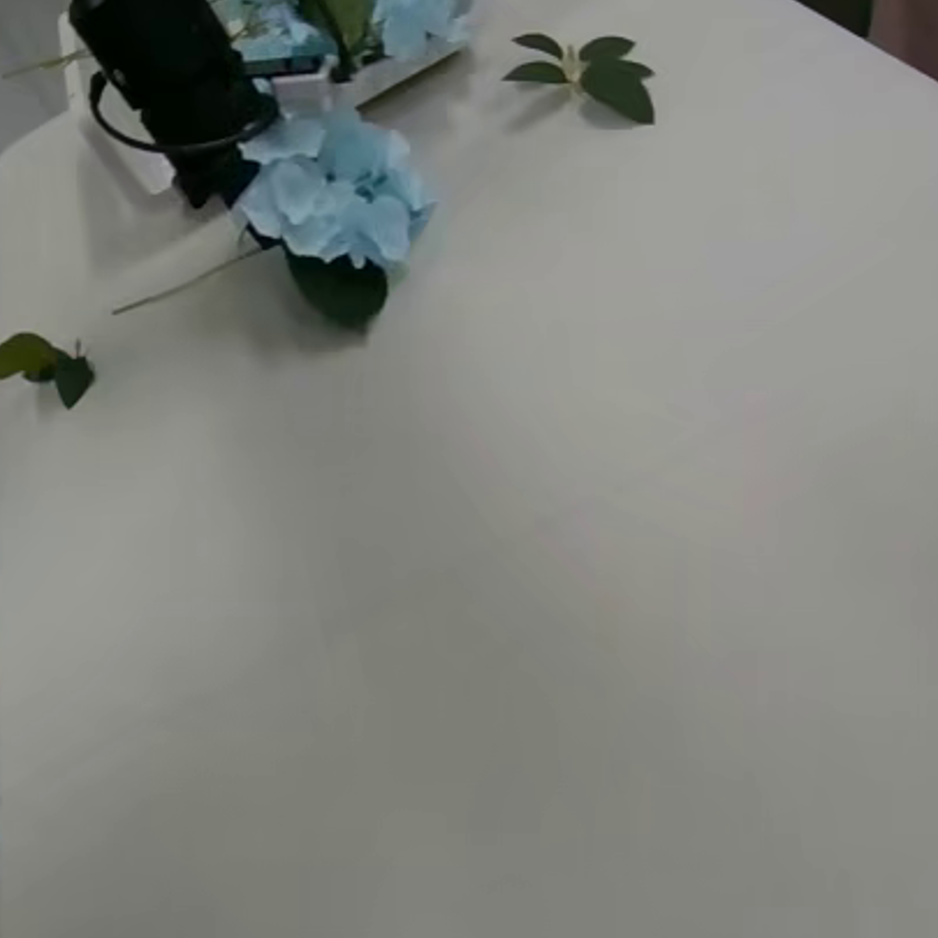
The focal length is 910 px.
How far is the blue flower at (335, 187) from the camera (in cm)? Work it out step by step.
Physical span ≈ 14.0 cm
Endpoints: (248, 144), (420, 230)
Span in the image = √((420 − 248)² + (230 − 144)²) = 192 px
Depth = focal length × physical span / span in the image = 910 × 14.0 / 192 = 66.4 cm
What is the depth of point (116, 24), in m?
0.58
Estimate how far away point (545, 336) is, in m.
0.58
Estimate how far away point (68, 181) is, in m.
0.98
